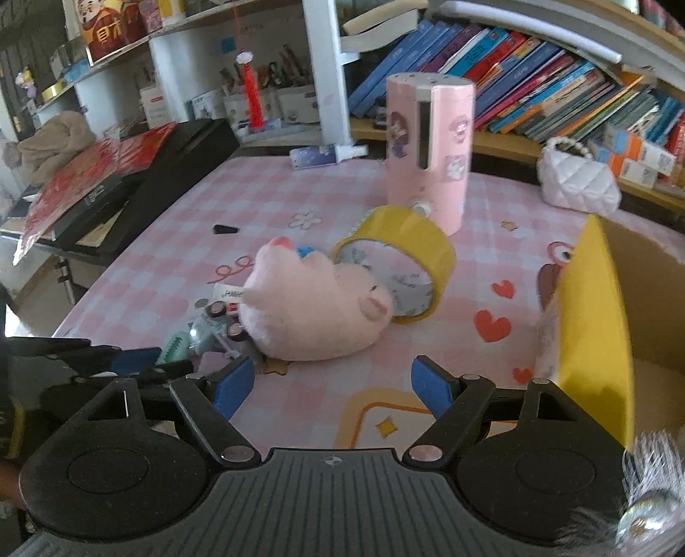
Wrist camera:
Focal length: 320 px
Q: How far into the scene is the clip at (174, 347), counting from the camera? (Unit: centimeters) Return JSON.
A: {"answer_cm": 22.8}
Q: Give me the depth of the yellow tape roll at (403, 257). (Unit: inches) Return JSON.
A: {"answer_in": 8.1}
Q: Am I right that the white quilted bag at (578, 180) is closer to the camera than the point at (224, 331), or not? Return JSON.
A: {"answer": false}
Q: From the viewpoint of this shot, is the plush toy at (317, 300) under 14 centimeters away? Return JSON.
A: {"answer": false}
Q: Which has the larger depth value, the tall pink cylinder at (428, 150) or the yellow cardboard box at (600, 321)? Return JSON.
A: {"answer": "tall pink cylinder"}
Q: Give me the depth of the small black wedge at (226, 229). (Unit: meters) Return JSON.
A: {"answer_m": 0.375}
